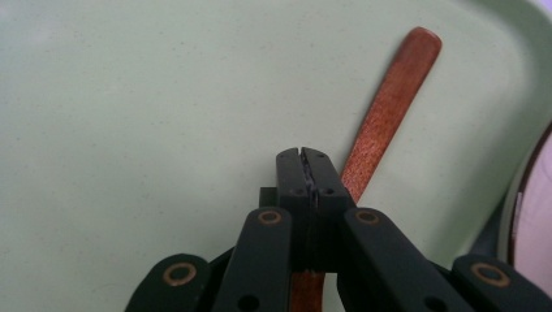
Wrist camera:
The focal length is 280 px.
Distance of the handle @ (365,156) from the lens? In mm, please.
Approximately 115 millimetres.

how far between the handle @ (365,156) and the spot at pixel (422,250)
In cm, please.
Approximately 4.2 centimetres.

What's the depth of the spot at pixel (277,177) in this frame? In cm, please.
Approximately 8.4 centimetres.

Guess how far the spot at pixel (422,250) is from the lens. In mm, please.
Approximately 109 millimetres.

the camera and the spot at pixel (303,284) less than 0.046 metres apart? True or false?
False.

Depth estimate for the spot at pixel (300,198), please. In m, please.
Approximately 0.075 metres.

